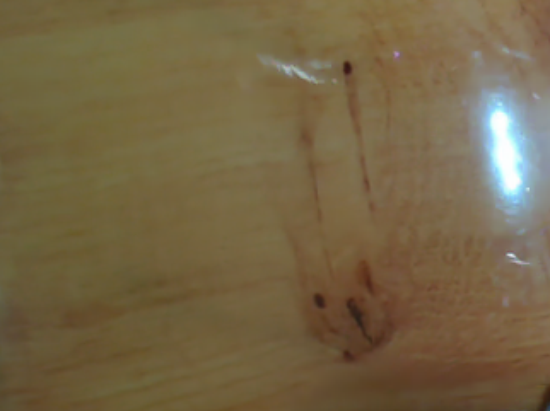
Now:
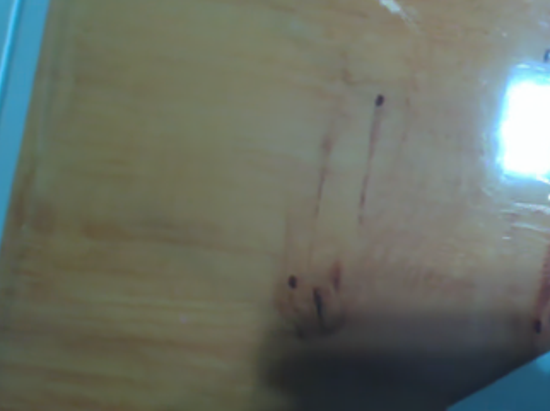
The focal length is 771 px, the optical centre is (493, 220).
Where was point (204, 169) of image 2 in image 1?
[177, 209]
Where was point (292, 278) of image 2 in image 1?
[318, 297]
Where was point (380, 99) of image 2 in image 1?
[347, 67]
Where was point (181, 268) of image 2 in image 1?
[189, 328]
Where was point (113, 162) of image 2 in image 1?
[73, 236]
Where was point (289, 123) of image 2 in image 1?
[256, 126]
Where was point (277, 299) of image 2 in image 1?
[309, 325]
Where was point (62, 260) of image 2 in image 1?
[50, 364]
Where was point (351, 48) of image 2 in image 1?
[296, 22]
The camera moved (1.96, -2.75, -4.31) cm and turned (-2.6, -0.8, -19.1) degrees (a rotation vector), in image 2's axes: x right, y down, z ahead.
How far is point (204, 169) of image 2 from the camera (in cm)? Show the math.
In image 1: (177, 209)
Lens distortion: small
Without the rotation = (177, 209) rotated by (2.6, 0.8, 19.1) degrees = (215, 74)
Disparity in y = 74 - 169 = -95 px
Pixels from centre = 74 - 220 = -146 px
Depth = (focal length * move down - pixels from centre * move ahead) / disparity = (771 * (-2.75) - (-146) * (-4.31)) / (-95) = (-2120.25 - 629.26) / (-95) = -2749.51 / (-95) = 28.9 cm
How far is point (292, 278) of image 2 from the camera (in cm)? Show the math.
In image 1: (318, 297)
Lens distortion: small
Without the rotation = (318, 297) rotated by (2.6, 0.8, 19.1) degrees = (320, 203)
Disparity in y = 203 - 278 = -75 px
Pixels from centre = 203 - 220 = -17 px
Depth = (focal length * move down - pixels from centre * move ahead) / disparity = (771 * (-2.75) - (-17) * (-4.31)) / (-75) = (-2120.25 - 73.27) / (-75) = -2193.52 / (-75) = 29.2 cm
